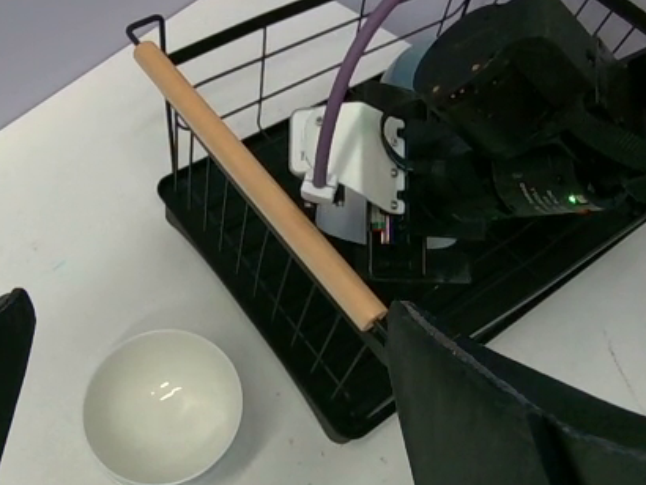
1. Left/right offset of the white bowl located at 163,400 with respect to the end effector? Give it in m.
Something like 0.051 m left.
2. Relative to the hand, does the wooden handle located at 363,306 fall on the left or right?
Easy: right.
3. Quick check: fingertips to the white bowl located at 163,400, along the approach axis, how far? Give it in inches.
5.2 in in the pointing direction.
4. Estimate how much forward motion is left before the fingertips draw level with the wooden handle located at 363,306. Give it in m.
Something like 0.103 m.
